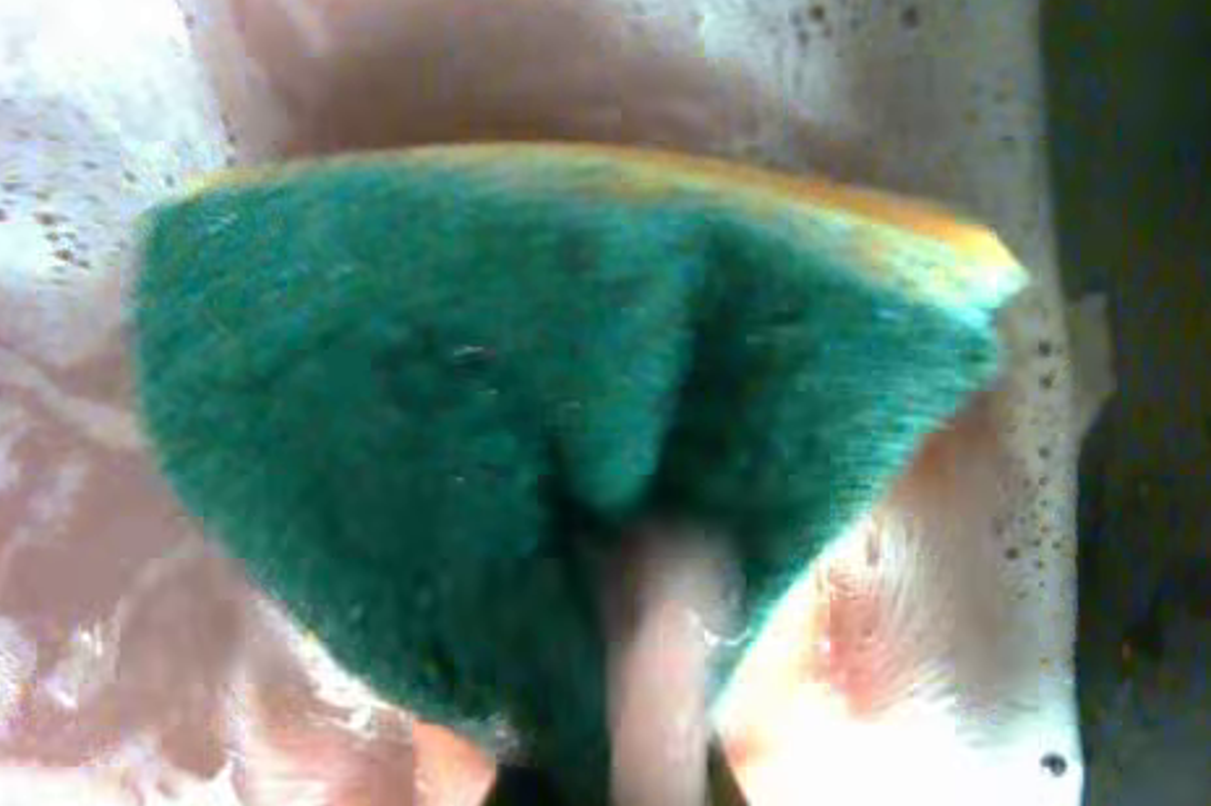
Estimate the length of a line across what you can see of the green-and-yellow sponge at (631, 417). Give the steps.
Real span ≈ 6.0 cm
Endpoints: (333, 157), (807, 571)
Span in the image = sqrt((807 - 333)^2 + (571 - 157)^2) = 629 px
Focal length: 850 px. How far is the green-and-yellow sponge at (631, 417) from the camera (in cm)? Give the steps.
Depth = focal length * real span / span in the image = 850 * 6.0 / 629 = 8.1 cm
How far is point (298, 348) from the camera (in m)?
0.080
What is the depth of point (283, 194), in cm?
7.8
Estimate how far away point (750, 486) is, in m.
0.082
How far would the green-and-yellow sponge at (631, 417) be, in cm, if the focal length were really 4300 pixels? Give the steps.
Depth = focal length * real span / span in the image = 4300 * 6.0 / 629 = 41.0 cm
